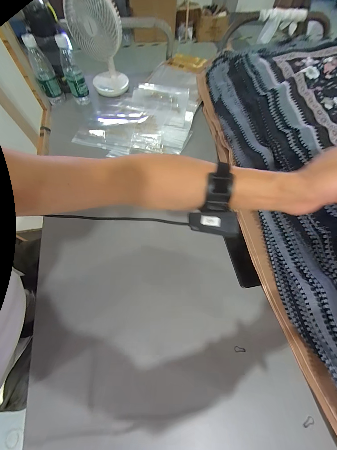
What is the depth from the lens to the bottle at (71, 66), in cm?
59.6
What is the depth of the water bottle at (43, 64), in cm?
59.5
